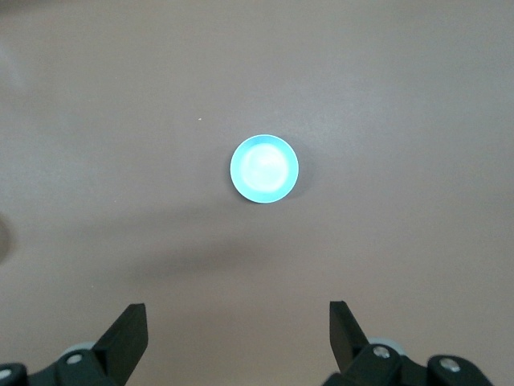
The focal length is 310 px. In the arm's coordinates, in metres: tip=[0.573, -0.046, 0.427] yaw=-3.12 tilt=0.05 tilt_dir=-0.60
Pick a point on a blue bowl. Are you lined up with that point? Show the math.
Blue bowl: at (265, 161)
Where the gripper would land: (260, 205)
Gap right in the picture: about 0.011 m
Gap up in the picture: about 0.085 m
Picture right, in the arm's axes = (cos(yaw), sin(yaw)) = (cos(-3.12), sin(-3.12)) = (-1.000, -0.022)
Picture up, in the arm's axes = (-sin(yaw), cos(yaw)) = (0.022, -1.000)
Move = gap right * picture right + gap up * picture up = 0.011 * (-1.000, -0.022) + 0.085 * (0.022, -1.000) = (-0.009, -0.085) m
Target = tip + move = (0.573, -0.046) + (-0.009, -0.085) = (0.564, -0.131) m
Length of the move = sqrt((-0.009)^2 + (-0.085)^2) = 0.085 m
Lined up (within 0.02 m)? 0.085 >= 0.02, so no
